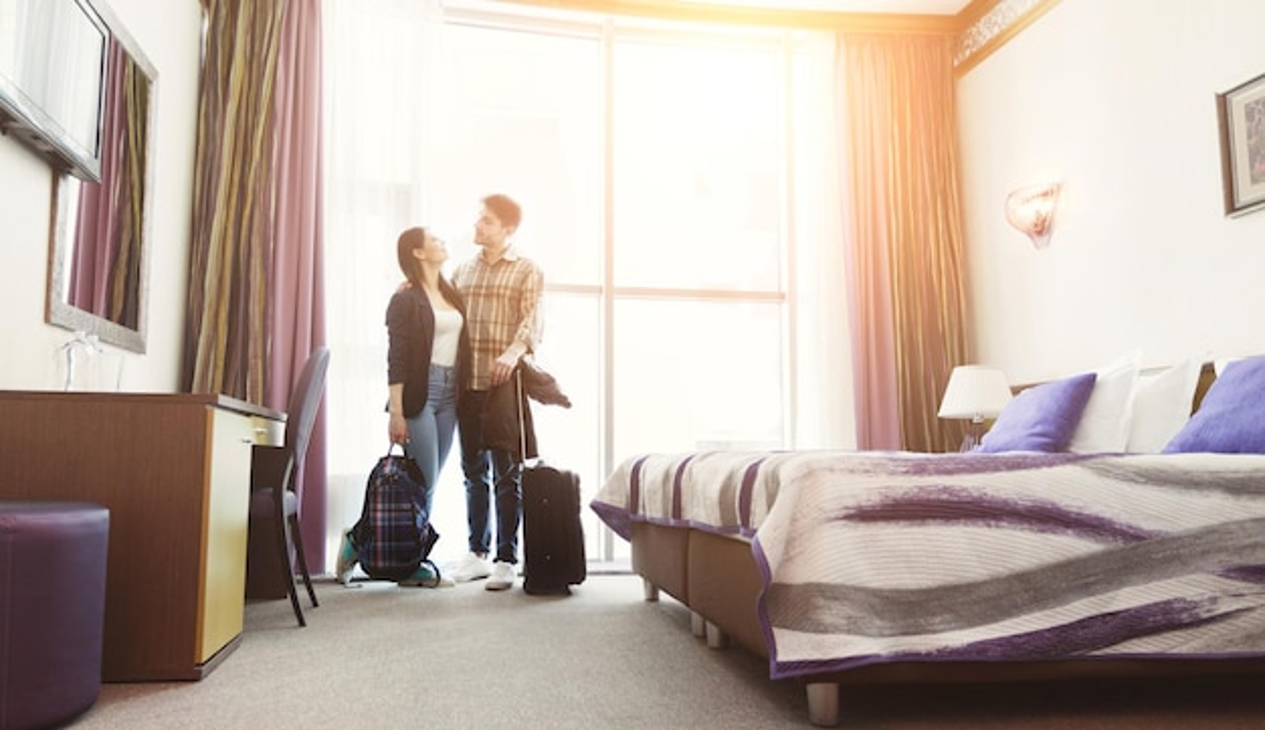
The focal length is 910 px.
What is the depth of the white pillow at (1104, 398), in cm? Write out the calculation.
Opposite edges: (1129, 354), (1106, 453)
True size: about 34.3 cm
Apparent size = sqrt((1129 - 1106)^2 + (453 - 354)^2) = 102 px
Depth = focal length * true size / apparent size = 910 * 34.3 / 102 = 306.0 cm
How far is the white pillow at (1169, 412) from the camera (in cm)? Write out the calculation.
Opposite edges: (1201, 360), (1127, 452)
True size: about 39.1 cm
Apparent size = sqrt((1201 - 1127)^2 + (452 - 360)^2) = 118 px
Depth = focal length * true size / apparent size = 910 * 39.1 / 118 = 301.5 cm
